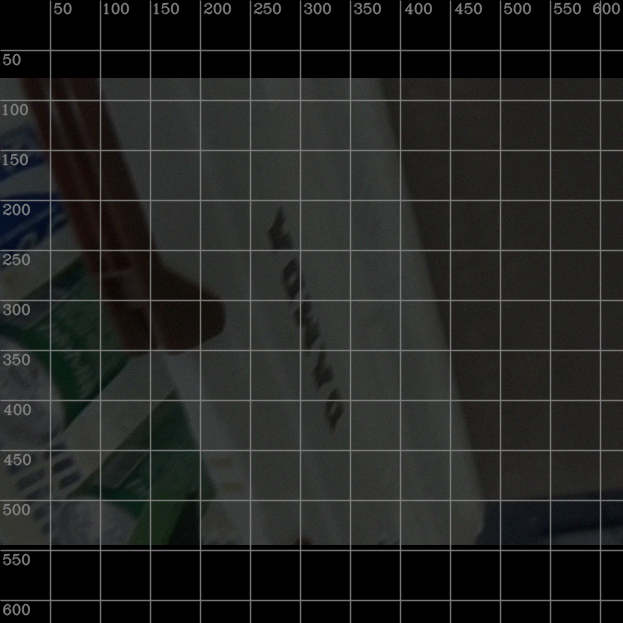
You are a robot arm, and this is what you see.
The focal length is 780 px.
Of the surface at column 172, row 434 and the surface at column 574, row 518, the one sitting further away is the surface at column 574, row 518.
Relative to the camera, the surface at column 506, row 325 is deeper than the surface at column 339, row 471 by 5.0 inches.
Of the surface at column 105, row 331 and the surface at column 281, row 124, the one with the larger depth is the surface at column 105, row 331.
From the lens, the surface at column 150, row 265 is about 6.1 inches away.
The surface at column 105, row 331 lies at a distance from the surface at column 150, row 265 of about 6.4 inches.
